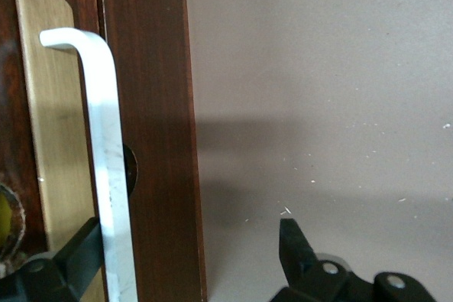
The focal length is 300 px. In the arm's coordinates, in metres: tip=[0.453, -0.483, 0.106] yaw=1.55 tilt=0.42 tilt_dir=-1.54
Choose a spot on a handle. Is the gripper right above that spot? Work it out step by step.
Handle: at (97, 59)
Where the gripper would land: (251, 176)
Offset right in the image ≈ -0.025 m
Offset up in the image ≈ 0.094 m
Image right, in the arm's axes = (cos(yaw), sin(yaw)) = (cos(1.55), sin(1.55)) = (0.021, 1.000)
Image up, in the arm's axes = (-sin(yaw), cos(yaw)) = (-1.000, 0.021)
Move = offset right · image right + offset up · image up = -0.025 · (0.021, 1.000) + 0.094 · (-1.000, 0.021) = (-0.095, -0.023) m
Target = tip + move = (0.453, -0.483) + (-0.095, -0.023) = (0.358, -0.506) m
Distance to move = √((-0.095)² + (-0.023)²) = 0.098 m
Lined up (within 0.02 m)? 0.098 ≥ 0.02, so no
